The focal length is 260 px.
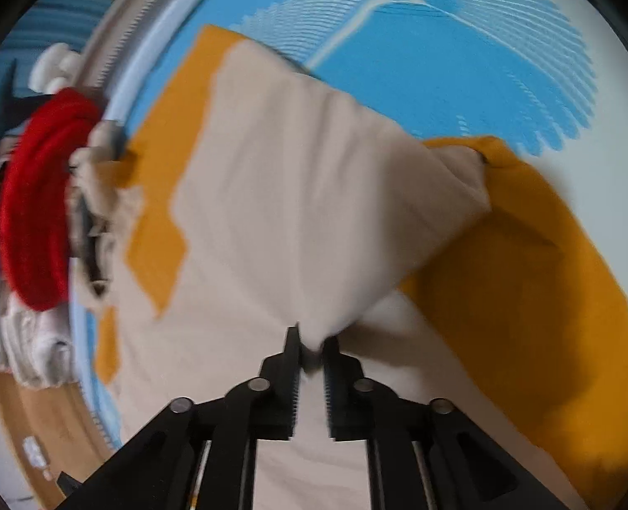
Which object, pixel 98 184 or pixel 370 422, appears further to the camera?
pixel 98 184

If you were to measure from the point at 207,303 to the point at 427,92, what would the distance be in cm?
19.3

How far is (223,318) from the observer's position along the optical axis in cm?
16.5

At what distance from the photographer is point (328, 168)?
0.110m

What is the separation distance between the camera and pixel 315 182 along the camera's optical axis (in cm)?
11.3

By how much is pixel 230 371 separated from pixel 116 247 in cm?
23.6

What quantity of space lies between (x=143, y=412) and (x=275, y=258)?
33.3cm

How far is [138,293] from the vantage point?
22.8 cm

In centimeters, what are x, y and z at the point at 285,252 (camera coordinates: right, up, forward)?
(-1.5, 0.1, 13.2)

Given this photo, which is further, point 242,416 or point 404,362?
point 404,362

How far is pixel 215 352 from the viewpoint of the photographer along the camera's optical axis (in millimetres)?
170

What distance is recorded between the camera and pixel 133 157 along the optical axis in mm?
238

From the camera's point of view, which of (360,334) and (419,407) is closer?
(419,407)

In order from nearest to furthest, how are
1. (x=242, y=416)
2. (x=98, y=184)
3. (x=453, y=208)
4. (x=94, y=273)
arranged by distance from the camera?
1. (x=242, y=416)
2. (x=453, y=208)
3. (x=98, y=184)
4. (x=94, y=273)

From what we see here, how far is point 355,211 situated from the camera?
0.339 ft

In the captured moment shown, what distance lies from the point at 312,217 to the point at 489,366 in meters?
0.108

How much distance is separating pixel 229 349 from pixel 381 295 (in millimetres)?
114

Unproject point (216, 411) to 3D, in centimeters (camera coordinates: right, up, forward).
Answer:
(-3.1, -5.0, 6.6)

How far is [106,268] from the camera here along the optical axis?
0.276 metres

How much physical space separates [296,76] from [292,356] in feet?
0.474

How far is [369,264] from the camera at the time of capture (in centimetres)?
10.3

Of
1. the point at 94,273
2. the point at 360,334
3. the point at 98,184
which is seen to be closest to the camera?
the point at 360,334

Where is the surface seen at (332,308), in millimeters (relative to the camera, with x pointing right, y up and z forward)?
(8, -23, 109)
